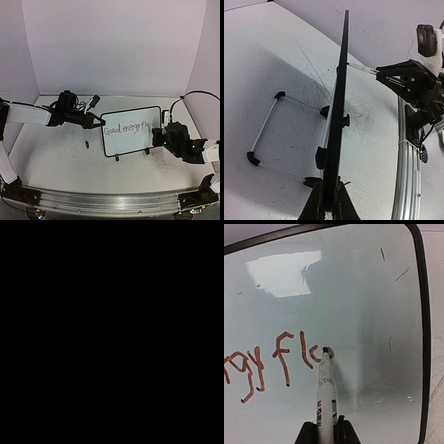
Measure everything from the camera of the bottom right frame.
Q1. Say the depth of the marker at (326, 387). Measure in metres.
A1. 0.116 metres

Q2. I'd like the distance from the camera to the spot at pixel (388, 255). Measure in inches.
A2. 4.7 inches

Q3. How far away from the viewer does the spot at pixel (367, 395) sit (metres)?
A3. 0.156 metres

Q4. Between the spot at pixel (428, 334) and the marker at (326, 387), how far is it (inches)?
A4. 3.0 inches

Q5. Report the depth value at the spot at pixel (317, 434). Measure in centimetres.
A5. 8.5 centimetres

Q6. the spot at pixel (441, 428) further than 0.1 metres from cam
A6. yes

